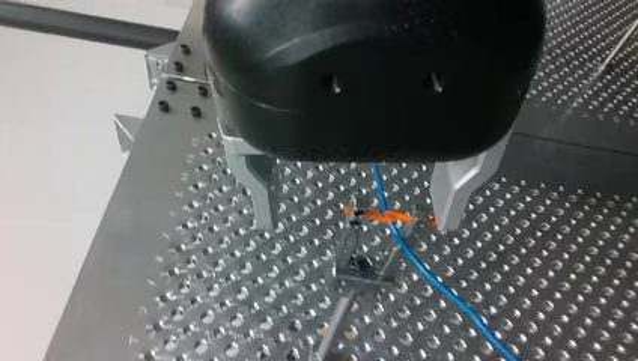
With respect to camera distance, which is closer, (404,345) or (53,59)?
(404,345)

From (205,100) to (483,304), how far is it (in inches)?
12.22

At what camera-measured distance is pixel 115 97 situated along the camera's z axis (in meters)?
0.466

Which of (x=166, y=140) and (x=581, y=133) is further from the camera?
(x=581, y=133)

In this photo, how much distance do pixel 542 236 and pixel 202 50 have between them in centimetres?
38.5

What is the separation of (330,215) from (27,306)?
0.747ft

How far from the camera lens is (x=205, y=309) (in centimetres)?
31.6

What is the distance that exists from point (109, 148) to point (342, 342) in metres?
0.272

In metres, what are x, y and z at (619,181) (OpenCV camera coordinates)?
(0.304, -0.014, 0.473)

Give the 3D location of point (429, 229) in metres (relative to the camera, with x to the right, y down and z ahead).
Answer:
(0.091, 0.030, 0.393)

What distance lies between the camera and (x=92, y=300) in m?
0.308

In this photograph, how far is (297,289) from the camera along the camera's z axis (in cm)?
33.7

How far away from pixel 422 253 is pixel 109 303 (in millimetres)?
236

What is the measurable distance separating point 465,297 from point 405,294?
49 mm

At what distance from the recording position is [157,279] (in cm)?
32.5

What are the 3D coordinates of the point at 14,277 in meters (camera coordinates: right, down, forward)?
(-0.218, 0.058, 0.322)

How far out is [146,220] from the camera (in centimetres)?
35.2

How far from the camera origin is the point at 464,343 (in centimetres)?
33.4

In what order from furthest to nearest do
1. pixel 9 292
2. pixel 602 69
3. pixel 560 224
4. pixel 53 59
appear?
1. pixel 602 69
2. pixel 53 59
3. pixel 560 224
4. pixel 9 292

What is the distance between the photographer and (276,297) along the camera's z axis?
0.331 metres

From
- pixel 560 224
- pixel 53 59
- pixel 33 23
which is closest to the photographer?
pixel 560 224

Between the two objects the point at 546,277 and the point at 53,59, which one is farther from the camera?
the point at 53,59

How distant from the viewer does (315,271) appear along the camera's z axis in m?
0.349
